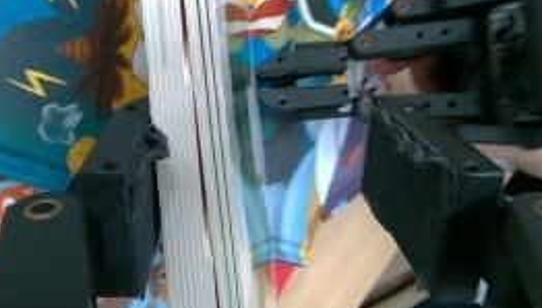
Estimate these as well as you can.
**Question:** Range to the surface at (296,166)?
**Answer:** 0.24 metres.

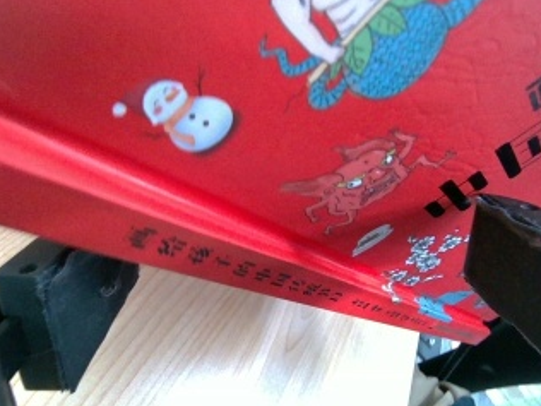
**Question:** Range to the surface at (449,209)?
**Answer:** 0.11 metres.

